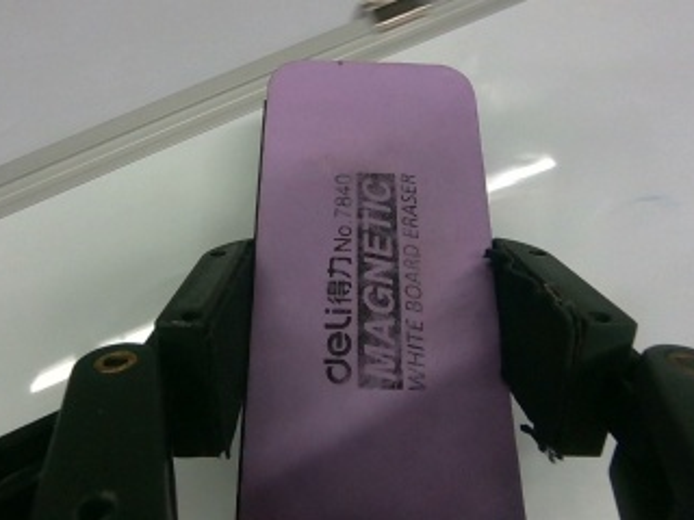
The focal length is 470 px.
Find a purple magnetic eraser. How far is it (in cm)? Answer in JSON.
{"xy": [380, 440], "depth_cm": 7.7}
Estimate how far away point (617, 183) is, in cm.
13.3
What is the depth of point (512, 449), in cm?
7.7
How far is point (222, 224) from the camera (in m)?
0.136
